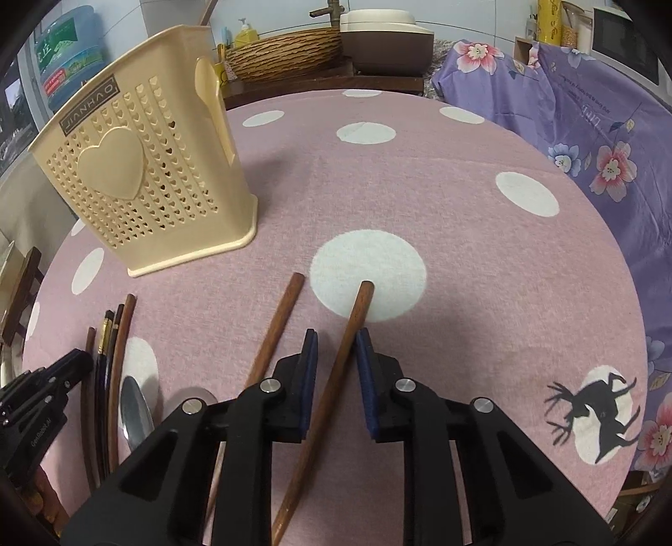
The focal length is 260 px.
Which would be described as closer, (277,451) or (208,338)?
(277,451)

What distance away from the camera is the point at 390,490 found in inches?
3.25

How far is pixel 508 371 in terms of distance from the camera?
0.350ft

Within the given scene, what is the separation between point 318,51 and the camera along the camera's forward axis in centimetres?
51.1

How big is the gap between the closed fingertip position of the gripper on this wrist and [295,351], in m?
0.02

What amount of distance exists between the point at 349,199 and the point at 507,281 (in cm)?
13.1

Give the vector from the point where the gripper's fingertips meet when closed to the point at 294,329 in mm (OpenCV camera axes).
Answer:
(-24, -4, 8)

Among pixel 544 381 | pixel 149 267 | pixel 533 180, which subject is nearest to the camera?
pixel 544 381

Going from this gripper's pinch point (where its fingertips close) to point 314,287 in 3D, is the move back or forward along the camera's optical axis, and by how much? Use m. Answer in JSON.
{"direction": "forward", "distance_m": 0.024}

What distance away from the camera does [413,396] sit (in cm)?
6.8

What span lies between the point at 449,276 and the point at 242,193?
0.15 meters

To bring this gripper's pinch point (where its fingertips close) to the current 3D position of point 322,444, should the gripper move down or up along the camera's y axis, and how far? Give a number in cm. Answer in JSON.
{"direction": "down", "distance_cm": 4.4}

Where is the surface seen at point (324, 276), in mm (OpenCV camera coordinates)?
(-8, 3, 157)

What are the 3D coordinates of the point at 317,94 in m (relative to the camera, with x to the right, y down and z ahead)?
(-0.036, -0.334, 0.405)

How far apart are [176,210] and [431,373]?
179 millimetres

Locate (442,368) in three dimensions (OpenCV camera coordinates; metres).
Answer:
(0.053, 0.049, 0.115)

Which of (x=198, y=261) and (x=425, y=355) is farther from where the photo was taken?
(x=198, y=261)

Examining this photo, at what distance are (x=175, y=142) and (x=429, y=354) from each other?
0.572 ft

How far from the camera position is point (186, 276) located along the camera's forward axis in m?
0.17

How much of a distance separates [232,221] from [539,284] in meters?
0.21

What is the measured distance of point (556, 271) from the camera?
13.6 centimetres

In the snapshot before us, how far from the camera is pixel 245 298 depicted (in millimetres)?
153

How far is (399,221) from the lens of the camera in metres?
0.18

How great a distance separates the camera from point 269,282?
0.16 m

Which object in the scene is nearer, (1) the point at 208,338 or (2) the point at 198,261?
(1) the point at 208,338

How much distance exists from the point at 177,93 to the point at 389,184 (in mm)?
171

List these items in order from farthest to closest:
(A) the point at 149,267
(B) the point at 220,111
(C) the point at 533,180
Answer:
(C) the point at 533,180 > (A) the point at 149,267 > (B) the point at 220,111
